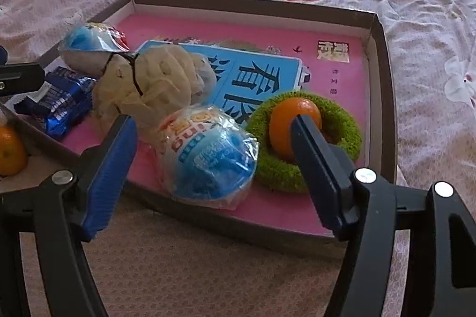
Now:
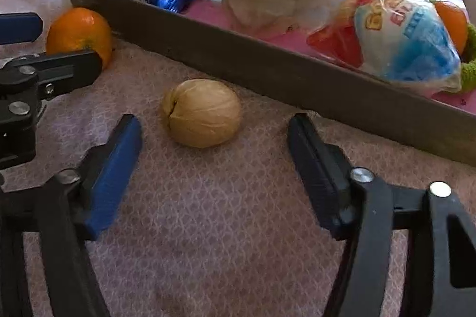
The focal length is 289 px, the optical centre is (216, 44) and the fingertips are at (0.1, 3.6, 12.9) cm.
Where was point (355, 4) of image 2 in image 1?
[161, 129]
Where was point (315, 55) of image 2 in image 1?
[144, 169]
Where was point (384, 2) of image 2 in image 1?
[172, 129]
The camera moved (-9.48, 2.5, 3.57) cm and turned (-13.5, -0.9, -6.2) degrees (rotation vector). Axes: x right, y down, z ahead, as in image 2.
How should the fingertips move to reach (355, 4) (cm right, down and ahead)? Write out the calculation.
Match in image 1: (161, 129)
Lens distortion: too large to triangulate
Estimated depth ≈ 12.1 cm
Right of the camera ≈ 6.4 cm
Down from the camera ≈ -1.8 cm
Offset = (right, down, depth) − fingertips = (6.4, -1.8, 12.1) − (0.1, 3.6, 12.9) = (6.3, -5.4, -0.8) cm
Between the fingers? no
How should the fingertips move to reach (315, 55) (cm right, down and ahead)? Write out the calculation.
Match in image 1: (144, 169)
Lens distortion: noticeable, but triangulation still works here
Without the rotation = (144, 169) rotated by (13.5, 0.9, 6.2) degrees = (145, 87)
Disparity in x = 145 − 315 = -170 px
Pixels from centre = 145 − 216 = -71 px
Depth = (focal length × move right − pixels from centre × move ahead) ÷ disparity = (289 × (-9.48) − (-71) × 3.57) ÷ (-170) = (-2739.72 − (-253.47)) ÷ (-170) = -2486.25 ÷ (-170) = 14.6 cm
Right of the camera ≈ 5.3 cm
Down from the camera ≈ 0.6 cm
Offset = (right, down, depth) − fingertips = (5.3, 0.6, 14.6) − (0.1, 3.6, 12.9) = (5.2, -3.0, 1.7) cm
Between the fingers? no
